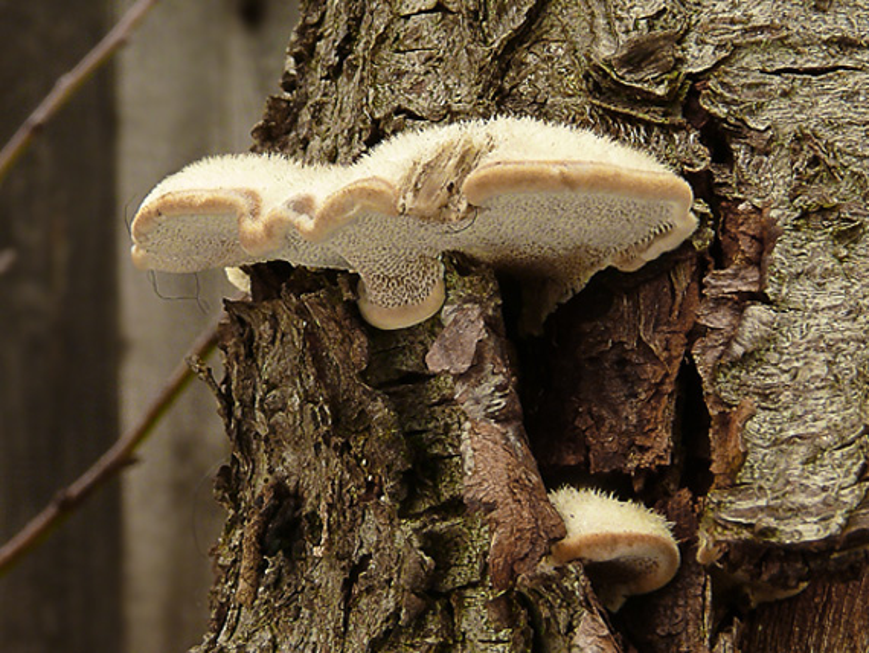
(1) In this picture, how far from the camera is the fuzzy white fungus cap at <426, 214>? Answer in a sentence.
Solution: Along the camera's viewing axis, the fuzzy white fungus cap at <426, 214> is 241 millimetres out.
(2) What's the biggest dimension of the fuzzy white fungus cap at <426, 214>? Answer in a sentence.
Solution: The overall length of the fuzzy white fungus cap at <426, 214> works out to 98 millimetres.
